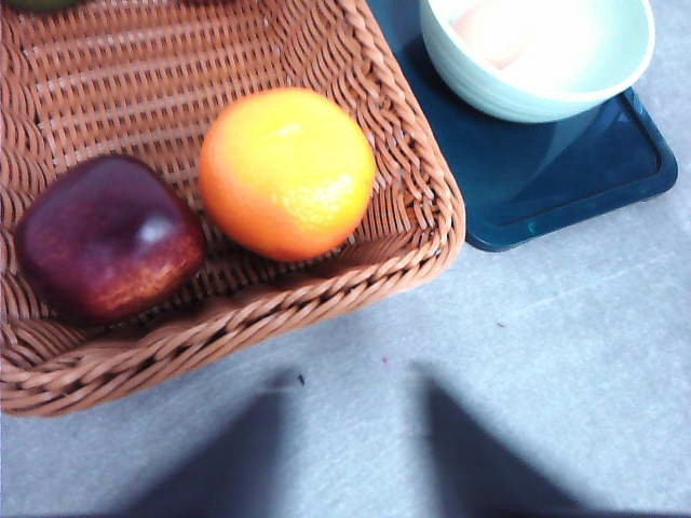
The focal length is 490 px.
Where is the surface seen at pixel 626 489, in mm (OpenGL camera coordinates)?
(136, -118, -250)

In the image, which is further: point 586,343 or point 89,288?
point 586,343

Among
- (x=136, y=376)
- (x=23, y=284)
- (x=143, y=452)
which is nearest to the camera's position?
(x=136, y=376)

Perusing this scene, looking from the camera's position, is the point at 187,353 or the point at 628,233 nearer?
the point at 187,353

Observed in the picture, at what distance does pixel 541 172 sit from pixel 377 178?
0.122 metres

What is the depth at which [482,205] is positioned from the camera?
0.284 m

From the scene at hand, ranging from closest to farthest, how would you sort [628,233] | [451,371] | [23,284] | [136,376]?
[136,376], [23,284], [451,371], [628,233]

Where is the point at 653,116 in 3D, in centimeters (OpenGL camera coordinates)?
(20.4, 9.9, -34.3)

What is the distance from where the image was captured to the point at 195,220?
0.195 metres

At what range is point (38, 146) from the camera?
23.2 centimetres

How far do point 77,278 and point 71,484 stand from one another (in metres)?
0.095

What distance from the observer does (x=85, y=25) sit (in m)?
0.262

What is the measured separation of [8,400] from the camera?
0.152m

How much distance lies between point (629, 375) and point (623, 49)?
0.187 meters

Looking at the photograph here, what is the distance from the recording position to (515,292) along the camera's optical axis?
275mm

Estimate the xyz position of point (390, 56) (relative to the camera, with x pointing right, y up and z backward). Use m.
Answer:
(0.015, 0.096, -0.234)

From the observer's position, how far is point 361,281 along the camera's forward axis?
0.195 m

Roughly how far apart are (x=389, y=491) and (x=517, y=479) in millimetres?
170

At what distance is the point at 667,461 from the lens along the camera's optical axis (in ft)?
0.853

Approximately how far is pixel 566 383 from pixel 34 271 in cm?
25.0

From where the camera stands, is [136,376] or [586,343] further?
[586,343]

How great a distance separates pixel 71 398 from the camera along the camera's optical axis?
15.6cm

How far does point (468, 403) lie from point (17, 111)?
257 mm
